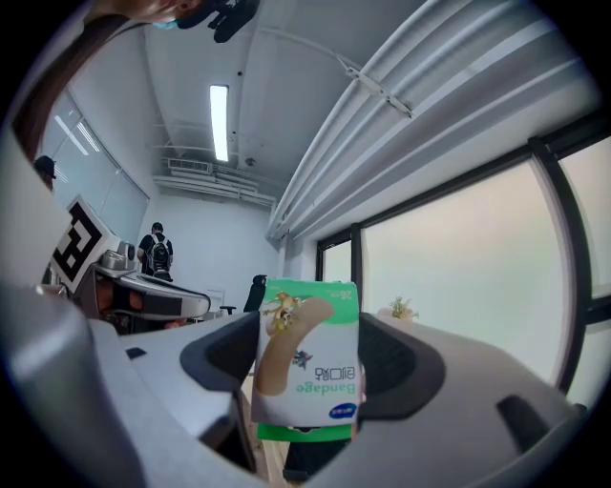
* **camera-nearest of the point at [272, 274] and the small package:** the small package
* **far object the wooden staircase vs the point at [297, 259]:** not in frame
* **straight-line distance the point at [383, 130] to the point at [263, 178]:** 9.0 ft
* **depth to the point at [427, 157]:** 2.1 ft
